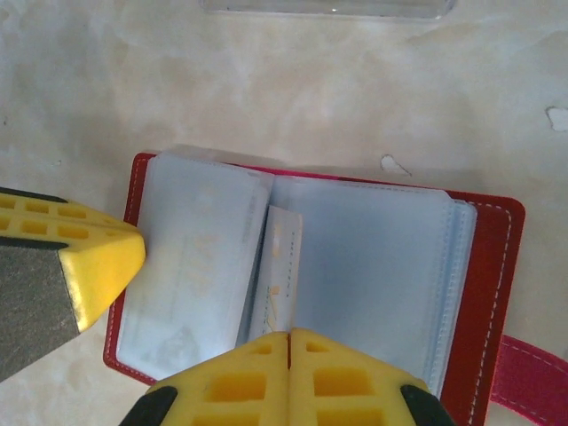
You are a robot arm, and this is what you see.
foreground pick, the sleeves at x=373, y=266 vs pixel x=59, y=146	the sleeves at x=373, y=266
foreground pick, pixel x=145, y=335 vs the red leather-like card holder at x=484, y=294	the red leather-like card holder at x=484, y=294
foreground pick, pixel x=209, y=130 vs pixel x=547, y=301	pixel x=547, y=301
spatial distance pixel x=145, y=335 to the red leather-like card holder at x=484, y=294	13.3 centimeters
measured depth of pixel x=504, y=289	10.8 centimeters
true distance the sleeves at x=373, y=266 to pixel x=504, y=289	4.0 centimeters
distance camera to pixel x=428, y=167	11.9 centimeters
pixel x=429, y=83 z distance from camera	11.9 centimeters
